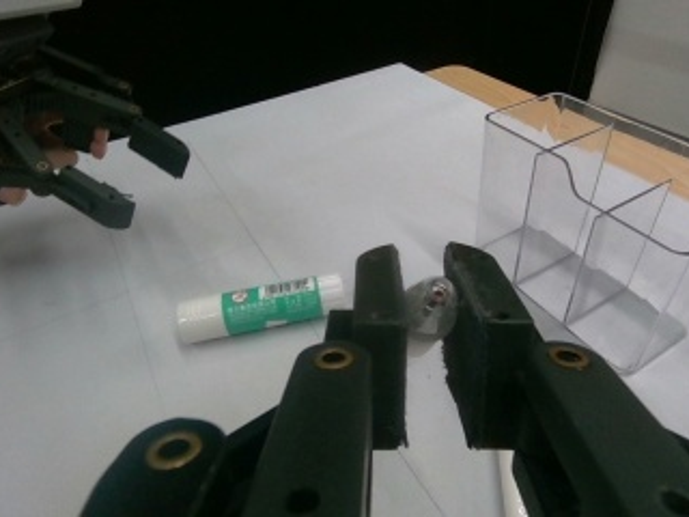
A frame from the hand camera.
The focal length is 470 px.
<question>What's the camera's distance to the spot at pixel x=614, y=414?</question>
<answer>approximately 56 millimetres</answer>
<question>By how much does the camera's distance to the spot at pixel x=610, y=80 exceed its distance to the spot at pixel x=300, y=121?</question>
<answer>approximately 1119 millimetres</answer>
<question>Ranking the spot at pixel x=371, y=74 and the spot at pixel x=457, y=175 by distance from the camera, which comes out farther?</question>
<answer>the spot at pixel x=371, y=74</answer>
<question>Which of the spot at pixel x=468, y=330 or the spot at pixel x=476, y=470 is the shorter distance from the camera?</question>
<answer>the spot at pixel x=468, y=330</answer>
